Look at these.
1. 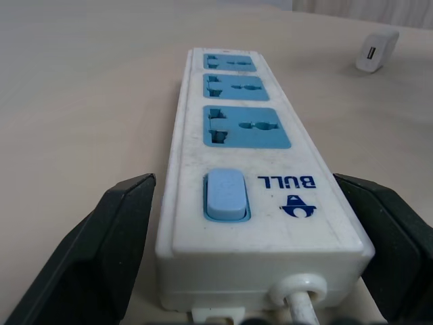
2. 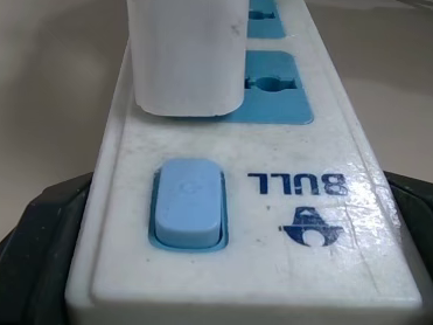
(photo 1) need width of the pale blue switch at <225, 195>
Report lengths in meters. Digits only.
0.011
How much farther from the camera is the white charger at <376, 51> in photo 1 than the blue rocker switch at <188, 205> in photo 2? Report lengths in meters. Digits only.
0.183
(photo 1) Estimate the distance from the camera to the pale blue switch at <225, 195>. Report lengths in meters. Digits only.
0.075
